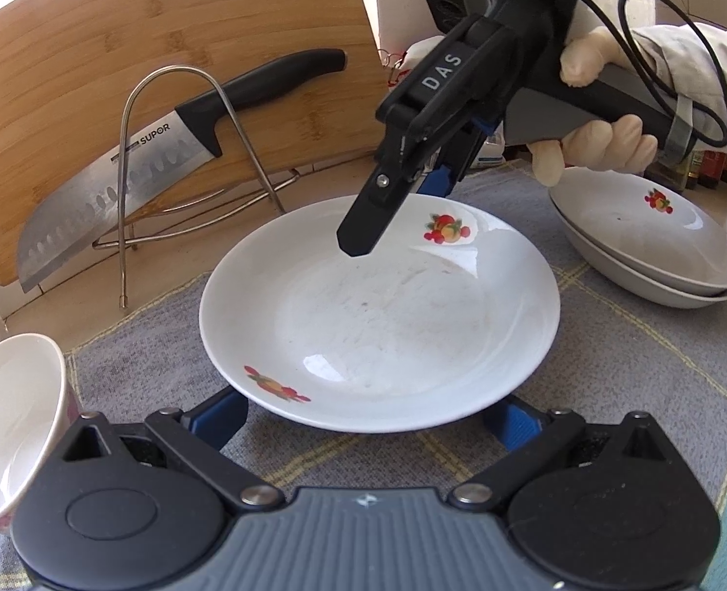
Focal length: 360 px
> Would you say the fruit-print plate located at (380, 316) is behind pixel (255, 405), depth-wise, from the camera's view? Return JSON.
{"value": true}
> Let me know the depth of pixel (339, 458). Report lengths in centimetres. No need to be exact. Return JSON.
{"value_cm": 13}
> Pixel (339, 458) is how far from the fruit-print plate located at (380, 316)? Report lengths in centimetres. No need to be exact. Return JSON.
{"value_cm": 8}
